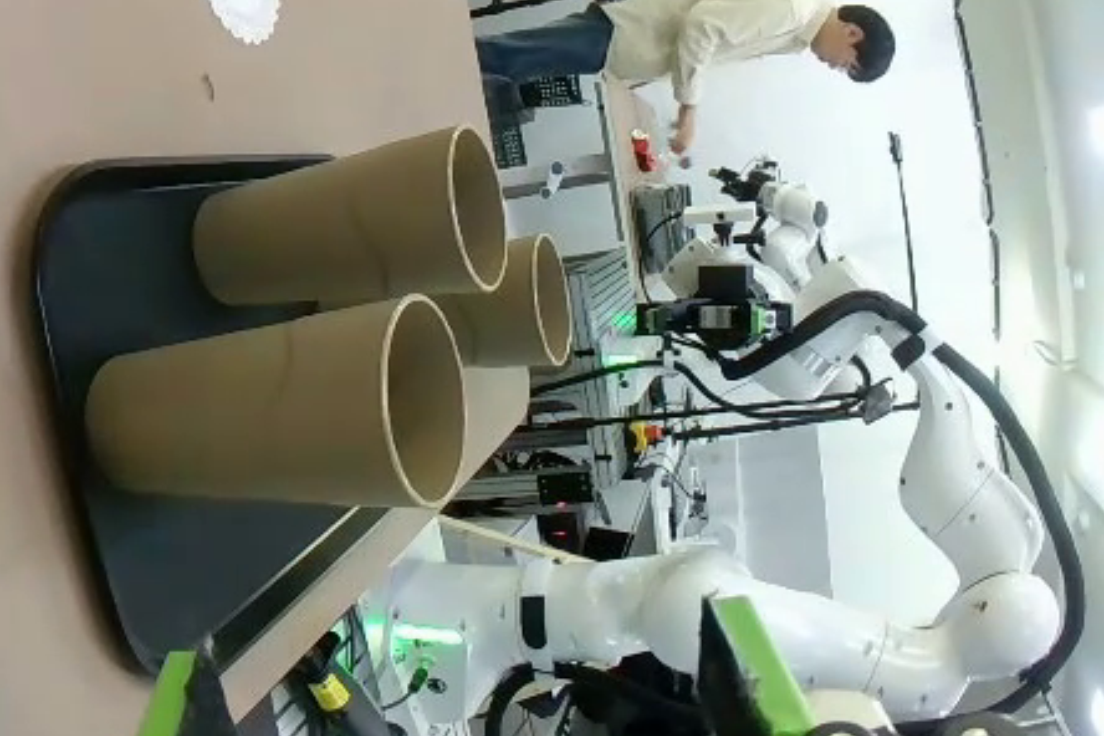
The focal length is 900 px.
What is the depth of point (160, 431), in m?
0.36
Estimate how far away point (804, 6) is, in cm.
228.8
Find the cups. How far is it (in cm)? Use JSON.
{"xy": [299, 234], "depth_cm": 44.5}
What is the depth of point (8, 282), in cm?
34.3
